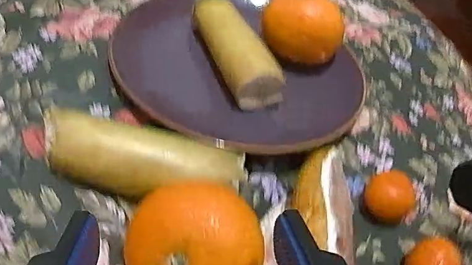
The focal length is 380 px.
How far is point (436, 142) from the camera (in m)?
0.268
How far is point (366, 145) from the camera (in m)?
0.254
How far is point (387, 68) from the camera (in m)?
0.317
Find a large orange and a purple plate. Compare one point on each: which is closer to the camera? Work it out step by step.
Large orange: at (193, 258), depth ≈ 14.5 cm
Purple plate: at (162, 69), depth ≈ 27.0 cm
Compare the depths: 14.5 < 27.0
Closer: large orange
